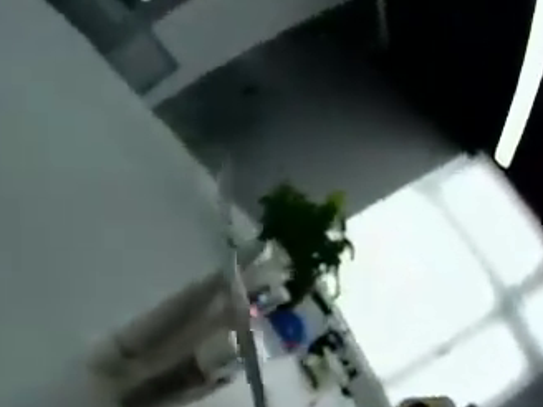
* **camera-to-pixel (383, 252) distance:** 239 cm.
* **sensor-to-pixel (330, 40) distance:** 342 cm.
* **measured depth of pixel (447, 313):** 208 cm.
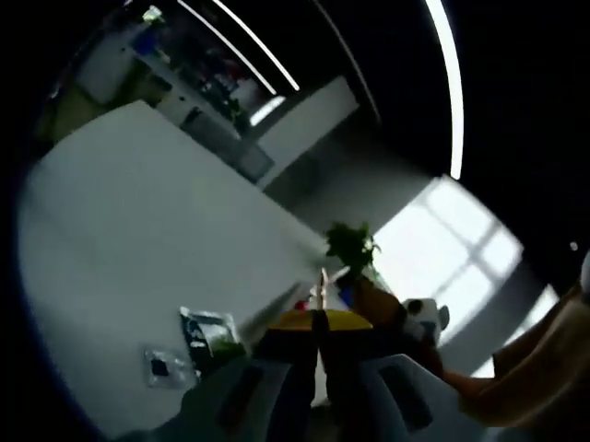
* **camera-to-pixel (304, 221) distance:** 312 cm.
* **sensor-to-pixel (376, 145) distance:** 304 cm.
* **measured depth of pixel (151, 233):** 29 cm.
